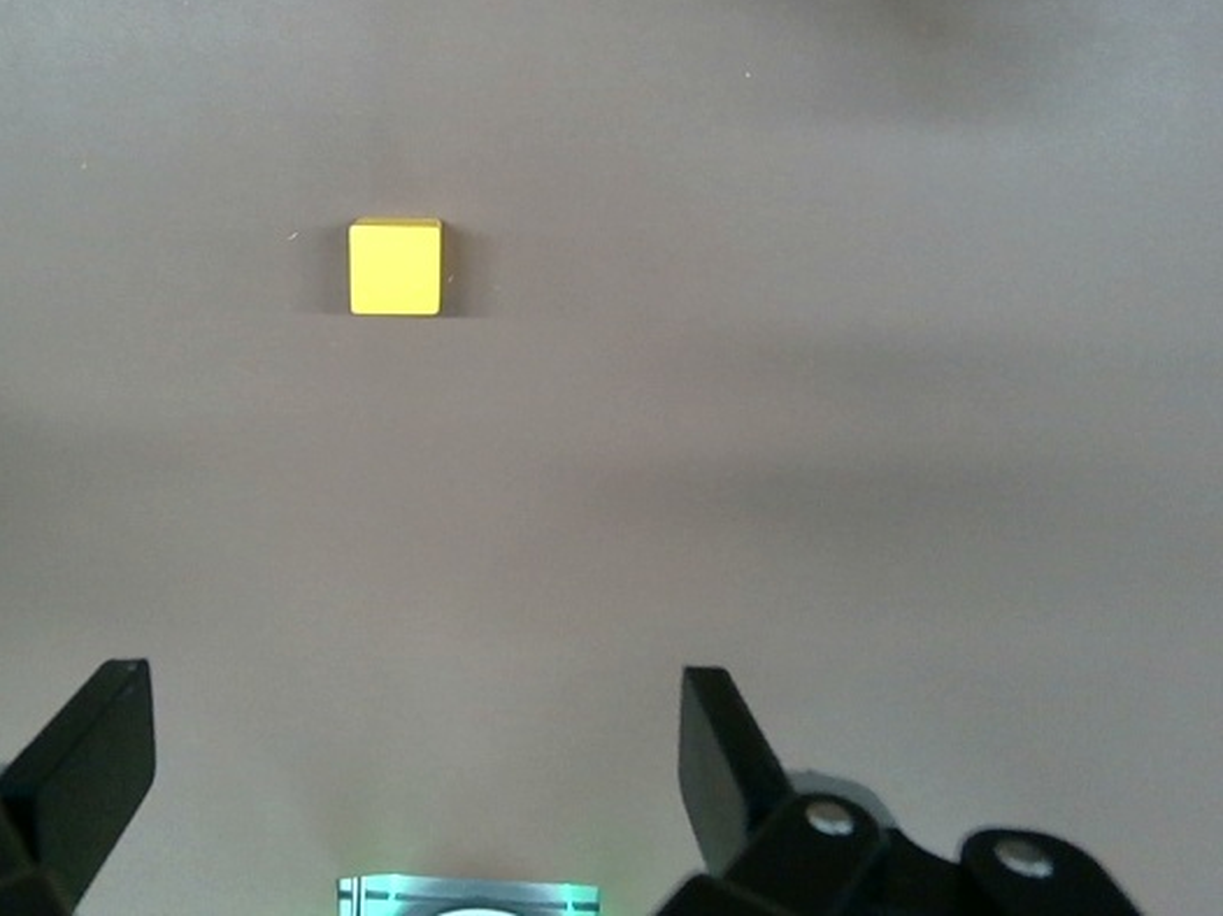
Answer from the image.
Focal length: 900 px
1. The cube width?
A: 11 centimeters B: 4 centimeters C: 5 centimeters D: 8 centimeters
C
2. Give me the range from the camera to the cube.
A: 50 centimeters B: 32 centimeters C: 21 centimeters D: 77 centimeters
A
